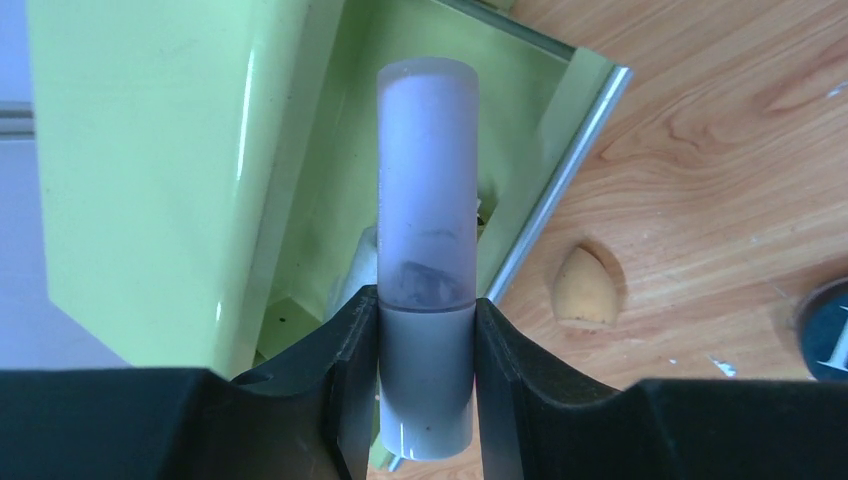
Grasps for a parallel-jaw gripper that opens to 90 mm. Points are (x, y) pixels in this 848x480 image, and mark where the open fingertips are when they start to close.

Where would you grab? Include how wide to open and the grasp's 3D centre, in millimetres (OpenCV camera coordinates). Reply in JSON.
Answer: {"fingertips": [[546, 280], [637, 280]], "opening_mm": 57, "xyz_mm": [103, 24, 281]}

